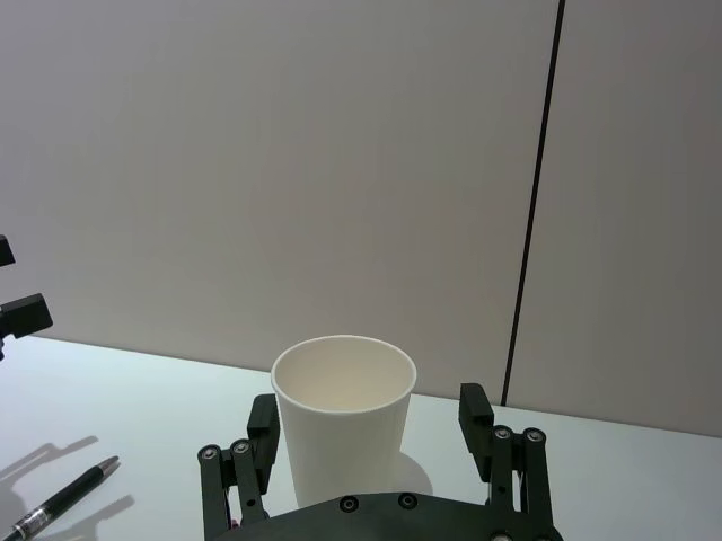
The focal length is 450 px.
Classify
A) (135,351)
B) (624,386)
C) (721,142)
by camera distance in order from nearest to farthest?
(721,142) → (624,386) → (135,351)

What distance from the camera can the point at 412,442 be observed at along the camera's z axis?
1.249 ft

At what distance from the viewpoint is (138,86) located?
39.9 cm

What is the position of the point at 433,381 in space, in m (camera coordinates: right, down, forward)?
(0.074, 0.108, 0.434)

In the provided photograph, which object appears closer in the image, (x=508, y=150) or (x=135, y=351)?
(x=508, y=150)

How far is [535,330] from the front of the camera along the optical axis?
0.388m

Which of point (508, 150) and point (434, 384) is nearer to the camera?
point (508, 150)

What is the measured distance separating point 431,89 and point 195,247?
0.270m

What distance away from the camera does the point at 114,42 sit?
389 millimetres

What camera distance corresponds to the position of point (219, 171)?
410 millimetres

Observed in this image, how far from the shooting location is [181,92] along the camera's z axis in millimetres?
391

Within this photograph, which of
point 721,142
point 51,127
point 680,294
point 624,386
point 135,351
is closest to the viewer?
point 721,142

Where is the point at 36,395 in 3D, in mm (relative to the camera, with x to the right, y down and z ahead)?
(-314, 122, 430)

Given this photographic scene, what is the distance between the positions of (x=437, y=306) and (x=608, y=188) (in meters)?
0.166

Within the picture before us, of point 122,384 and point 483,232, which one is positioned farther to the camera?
point 122,384

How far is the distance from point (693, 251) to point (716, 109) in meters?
0.101

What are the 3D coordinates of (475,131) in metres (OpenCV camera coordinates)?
(0.090, -0.108, 0.342)

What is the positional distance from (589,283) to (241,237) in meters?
0.312

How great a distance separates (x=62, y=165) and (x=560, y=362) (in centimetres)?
52.0

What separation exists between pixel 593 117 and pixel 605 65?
0.034 m

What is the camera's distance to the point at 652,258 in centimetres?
34.2

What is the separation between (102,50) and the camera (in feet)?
1.294

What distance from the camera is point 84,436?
0.379 meters
